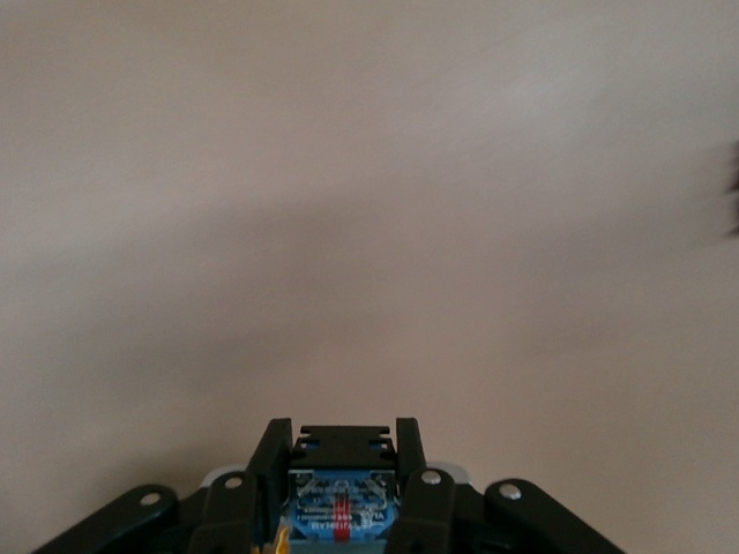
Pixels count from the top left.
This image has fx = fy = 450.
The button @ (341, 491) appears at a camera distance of 13.5 cm.
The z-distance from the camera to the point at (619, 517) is 43.5 cm.
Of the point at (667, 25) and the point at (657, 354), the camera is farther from the point at (657, 354).
